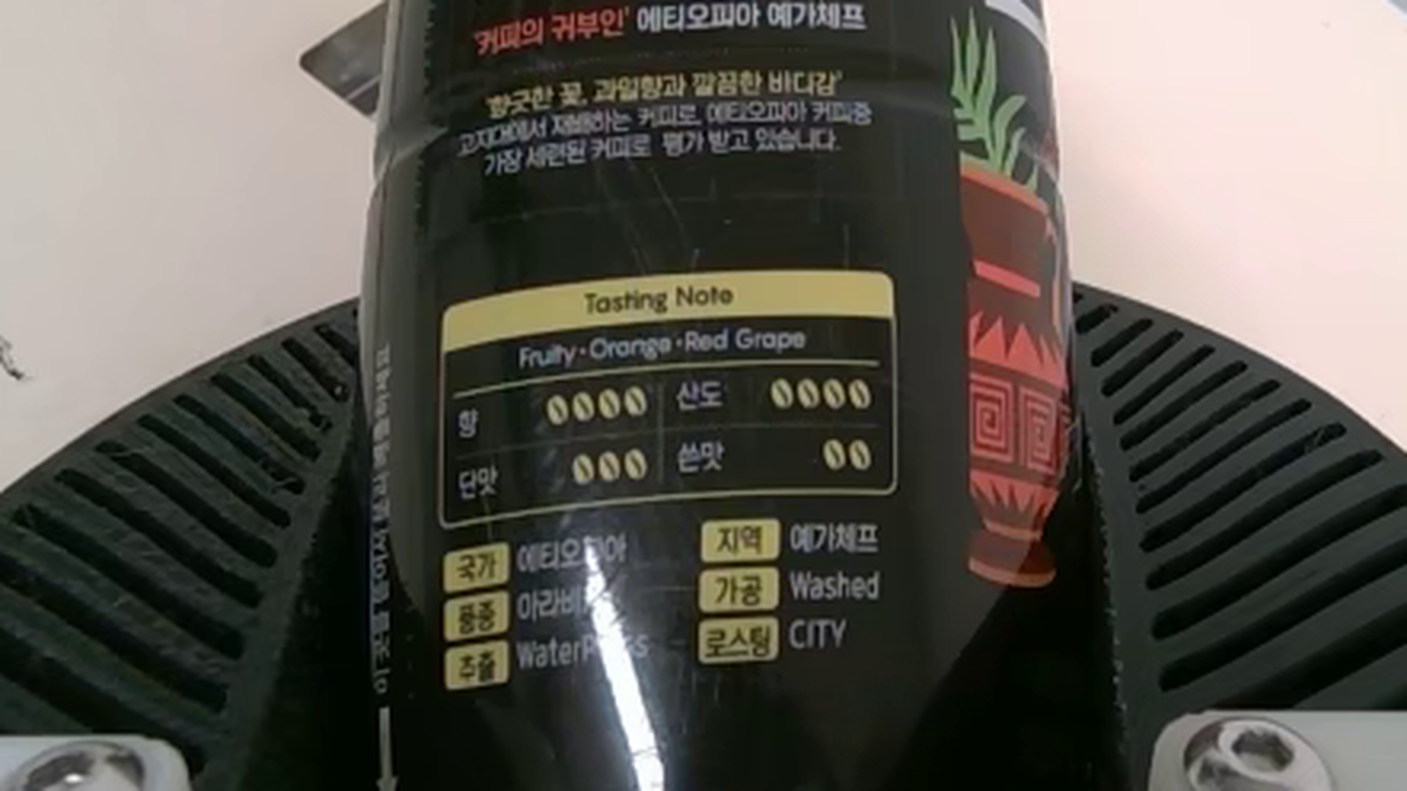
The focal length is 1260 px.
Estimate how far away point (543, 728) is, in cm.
8.1
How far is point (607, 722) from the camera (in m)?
0.08
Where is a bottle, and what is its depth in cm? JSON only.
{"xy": [722, 263], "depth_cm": 8.7}
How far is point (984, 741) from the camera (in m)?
0.08
